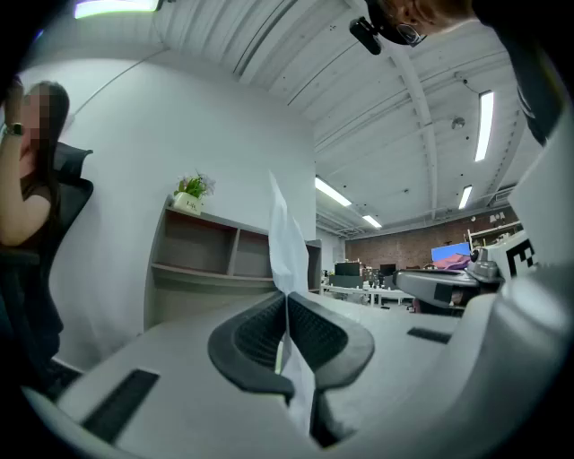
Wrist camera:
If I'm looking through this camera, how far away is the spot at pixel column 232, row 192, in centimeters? about 72.4cm
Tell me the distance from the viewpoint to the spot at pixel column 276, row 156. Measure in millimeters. about 1012mm
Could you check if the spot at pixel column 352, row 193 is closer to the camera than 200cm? no
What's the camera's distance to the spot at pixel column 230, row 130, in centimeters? about 78.3cm
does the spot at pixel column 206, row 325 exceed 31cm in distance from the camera yes
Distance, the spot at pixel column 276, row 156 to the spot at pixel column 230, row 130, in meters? about 0.403m
